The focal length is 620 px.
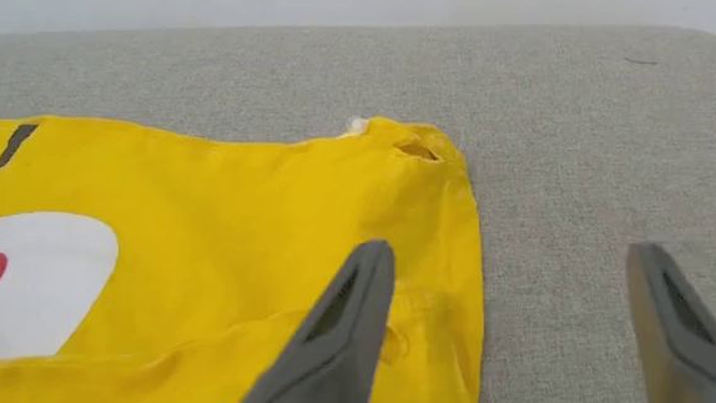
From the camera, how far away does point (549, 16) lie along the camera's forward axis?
0.548 m

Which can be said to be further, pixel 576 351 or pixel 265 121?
pixel 265 121

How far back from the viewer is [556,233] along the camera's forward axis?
0.254 metres

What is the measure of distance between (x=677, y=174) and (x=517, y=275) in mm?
111

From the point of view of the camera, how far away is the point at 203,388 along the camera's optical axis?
20.4cm

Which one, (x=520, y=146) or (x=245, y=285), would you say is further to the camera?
(x=520, y=146)

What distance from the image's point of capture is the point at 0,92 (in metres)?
0.380

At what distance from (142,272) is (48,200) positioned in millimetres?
66

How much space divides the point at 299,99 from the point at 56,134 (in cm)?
11.1

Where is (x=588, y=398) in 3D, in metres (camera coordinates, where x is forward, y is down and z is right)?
(0.200, 0.068, 0.077)

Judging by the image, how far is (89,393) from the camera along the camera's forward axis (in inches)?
8.54

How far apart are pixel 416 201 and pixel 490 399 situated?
0.287ft

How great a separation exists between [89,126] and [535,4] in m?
0.388

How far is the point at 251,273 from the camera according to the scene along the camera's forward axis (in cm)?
24.9

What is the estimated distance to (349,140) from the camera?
27.8 centimetres

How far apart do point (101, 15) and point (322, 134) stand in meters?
0.369

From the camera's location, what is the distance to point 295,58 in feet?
1.295

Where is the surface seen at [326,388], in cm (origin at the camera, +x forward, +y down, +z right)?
(8.4, 2.4, -0.4)

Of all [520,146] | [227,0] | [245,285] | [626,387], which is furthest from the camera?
[227,0]

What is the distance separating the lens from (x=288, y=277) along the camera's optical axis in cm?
24.6

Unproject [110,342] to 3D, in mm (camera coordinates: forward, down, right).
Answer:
(234, 48, -81)

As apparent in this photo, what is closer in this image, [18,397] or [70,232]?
[18,397]

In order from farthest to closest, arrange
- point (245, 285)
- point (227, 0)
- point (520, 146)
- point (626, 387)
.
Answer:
point (227, 0), point (520, 146), point (245, 285), point (626, 387)
